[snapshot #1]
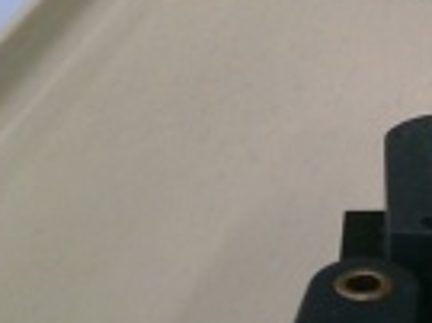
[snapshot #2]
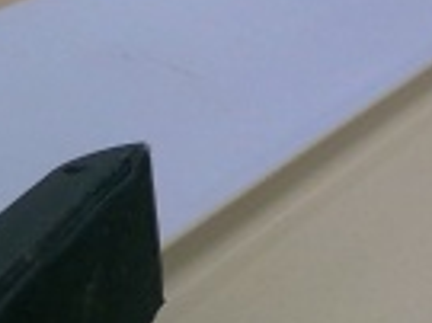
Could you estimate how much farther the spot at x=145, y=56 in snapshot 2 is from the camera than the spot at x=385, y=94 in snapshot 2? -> 0.078m
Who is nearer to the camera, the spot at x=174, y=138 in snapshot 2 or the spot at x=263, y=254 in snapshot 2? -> The spot at x=263, y=254 in snapshot 2
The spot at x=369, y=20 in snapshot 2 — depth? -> 0.325m
